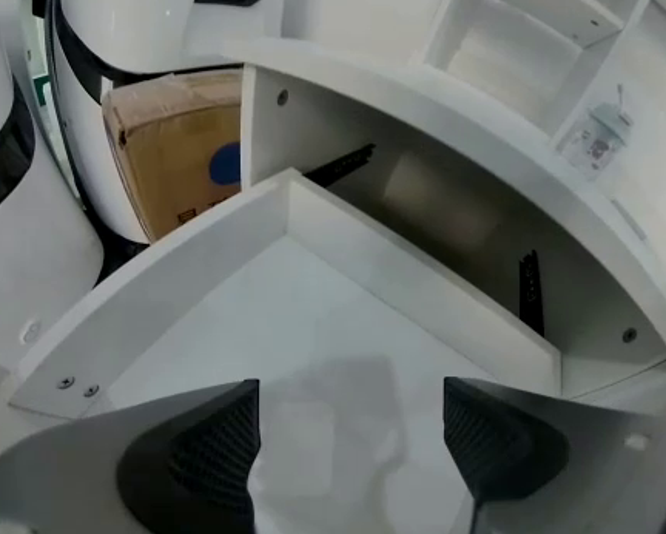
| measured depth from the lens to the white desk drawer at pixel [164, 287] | 15 centimetres |
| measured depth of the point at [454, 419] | 7 centimetres |
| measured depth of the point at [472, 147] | 9 centimetres |
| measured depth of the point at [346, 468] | 15 centimetres |
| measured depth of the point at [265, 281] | 23 centimetres |
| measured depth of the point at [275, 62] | 11 centimetres |
